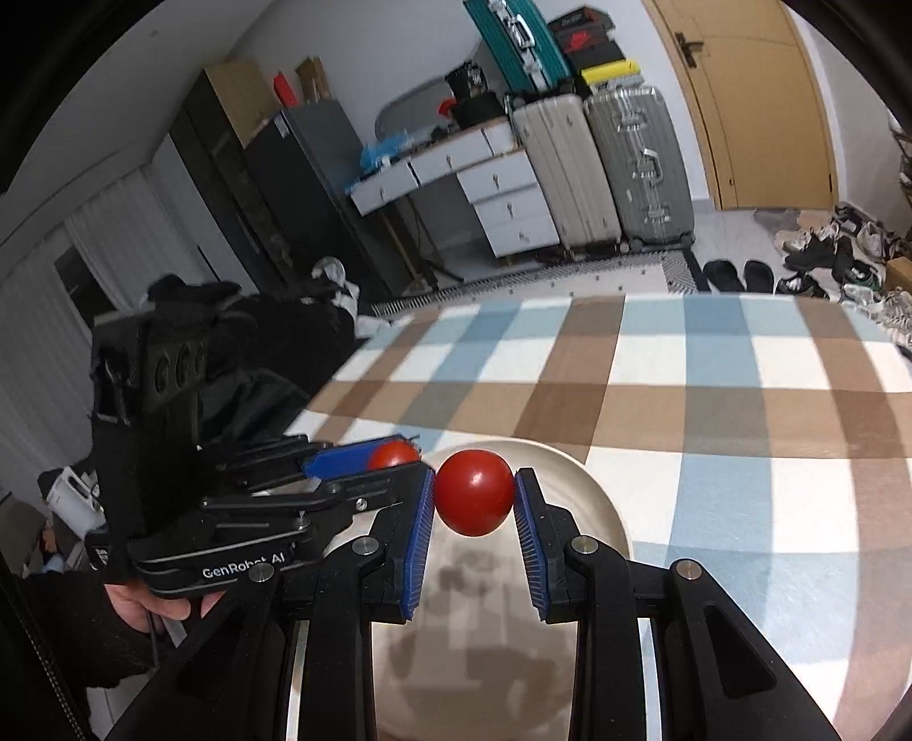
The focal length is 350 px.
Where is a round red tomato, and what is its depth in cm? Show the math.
Position in the image: (473, 484)
Edges: (473, 449), (473, 536)
Apparent size = 536 - 449 = 87 px
Real size ≈ 3.2 cm
Depth = focal length × real size / apparent size = 350 × 3.2 / 87 = 12.9 cm
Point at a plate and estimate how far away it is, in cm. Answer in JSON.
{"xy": [476, 667], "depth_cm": 15.7}
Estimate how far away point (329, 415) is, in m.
0.46
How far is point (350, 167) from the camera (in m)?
1.81
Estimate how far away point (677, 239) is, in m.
1.36
